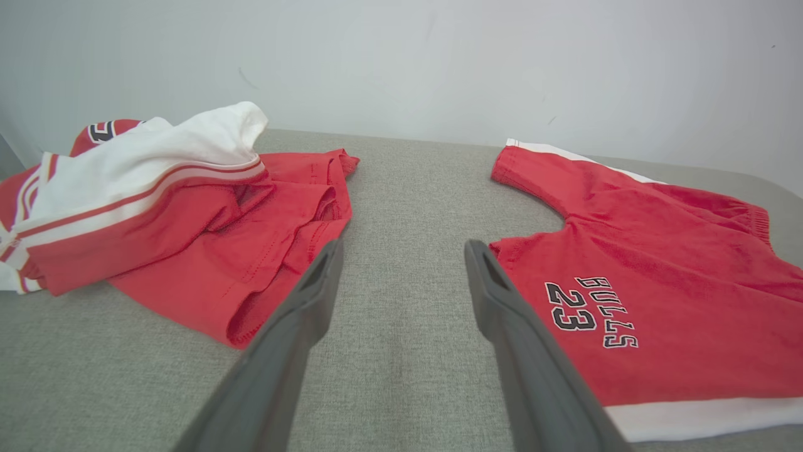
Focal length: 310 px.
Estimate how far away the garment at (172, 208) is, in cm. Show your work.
Actual span ≈ 12.6 cm
Opposite edges: (148, 307), (196, 115)
Span in the image = √((196 - 148)² + (307 - 115)²) = 198 px
Depth = focal length · actual span / span in the image = 310 · 12.6 / 198 = 19.7 cm
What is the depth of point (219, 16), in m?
0.461
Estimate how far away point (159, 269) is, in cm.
20.0
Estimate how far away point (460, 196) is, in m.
0.304
